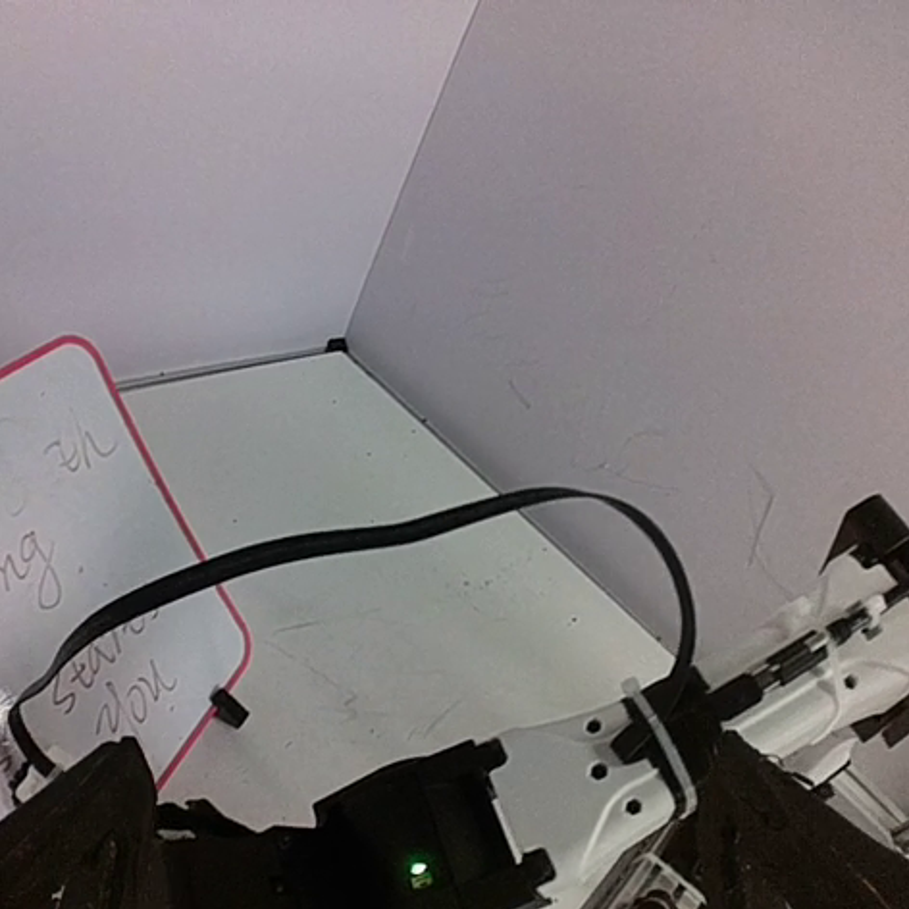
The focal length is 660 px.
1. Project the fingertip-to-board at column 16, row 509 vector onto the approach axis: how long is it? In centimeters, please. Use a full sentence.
The fingertips would draw even with the board at column 16, row 509 after a forward move of 21.6 centimeters.
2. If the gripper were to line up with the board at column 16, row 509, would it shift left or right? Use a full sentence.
The side of the gripper that the board at column 16, row 509 is on is the left.
